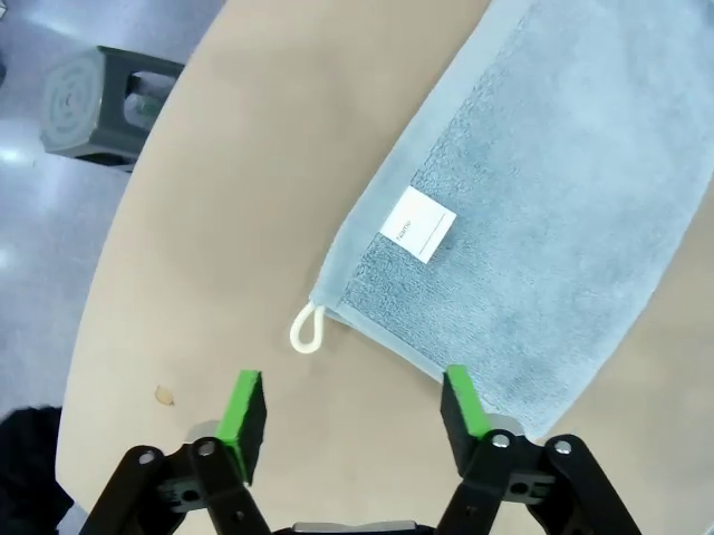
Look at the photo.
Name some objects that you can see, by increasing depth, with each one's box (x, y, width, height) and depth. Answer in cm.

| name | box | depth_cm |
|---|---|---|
| light blue towel | [310, 0, 404, 436] | 20.2 |
| gray plastic stool | [40, 47, 143, 124] | 75.6 |

